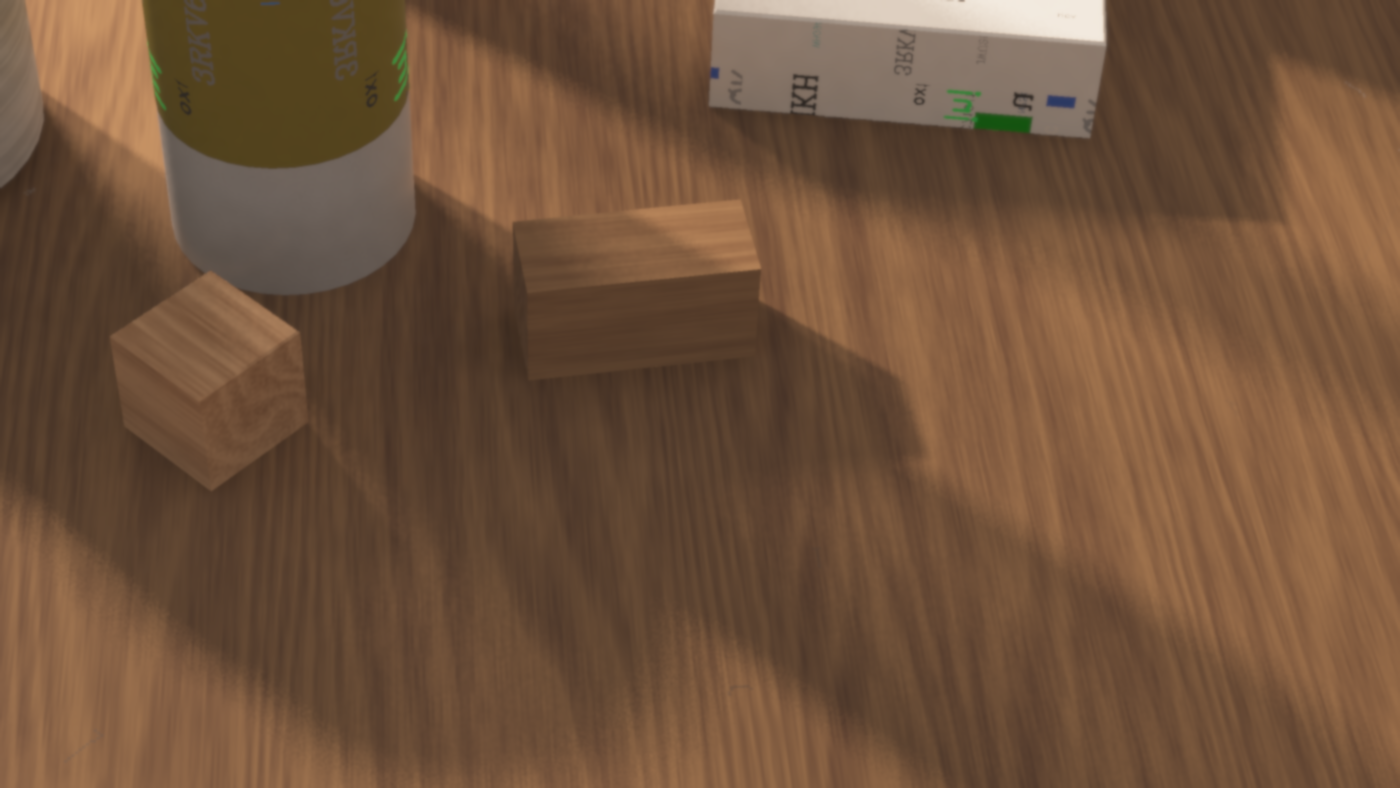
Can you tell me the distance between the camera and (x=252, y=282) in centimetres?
65.7

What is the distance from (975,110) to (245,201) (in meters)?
0.192

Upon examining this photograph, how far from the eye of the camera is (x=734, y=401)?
639mm

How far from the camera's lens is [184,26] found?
607 mm

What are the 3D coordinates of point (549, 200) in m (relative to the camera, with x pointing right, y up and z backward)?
(-0.038, 0.049, -0.686)

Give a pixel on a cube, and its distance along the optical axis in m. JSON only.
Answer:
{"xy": [210, 379], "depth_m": 0.596}

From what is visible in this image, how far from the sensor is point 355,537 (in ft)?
1.985

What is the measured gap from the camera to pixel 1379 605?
0.602 m

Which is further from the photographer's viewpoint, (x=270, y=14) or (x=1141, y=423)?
(x=1141, y=423)

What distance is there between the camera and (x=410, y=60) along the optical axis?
723 mm

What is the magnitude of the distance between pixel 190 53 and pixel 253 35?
0.060 ft

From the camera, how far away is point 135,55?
0.721 meters

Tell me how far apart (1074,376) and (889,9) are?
11.2 centimetres

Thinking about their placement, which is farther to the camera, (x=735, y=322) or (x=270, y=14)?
(x=735, y=322)

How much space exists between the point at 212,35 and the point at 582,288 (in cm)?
10.0

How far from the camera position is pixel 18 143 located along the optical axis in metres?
0.674

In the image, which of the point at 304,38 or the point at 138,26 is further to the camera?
the point at 138,26

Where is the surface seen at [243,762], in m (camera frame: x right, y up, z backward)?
(-0.094, -0.076, -0.561)
